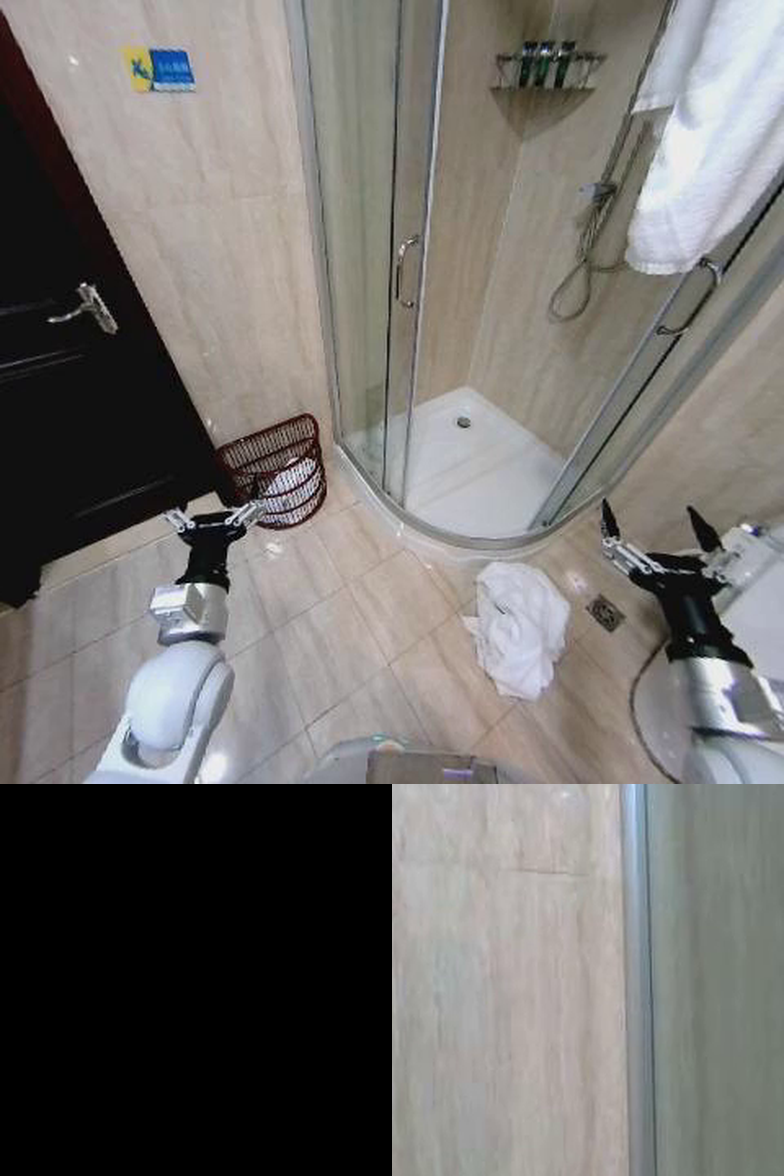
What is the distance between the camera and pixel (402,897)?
80 centimetres.
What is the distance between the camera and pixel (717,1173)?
81 centimetres.
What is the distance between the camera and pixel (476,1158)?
82 centimetres.
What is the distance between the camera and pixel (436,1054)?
81 centimetres.
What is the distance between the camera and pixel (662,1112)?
93 centimetres.
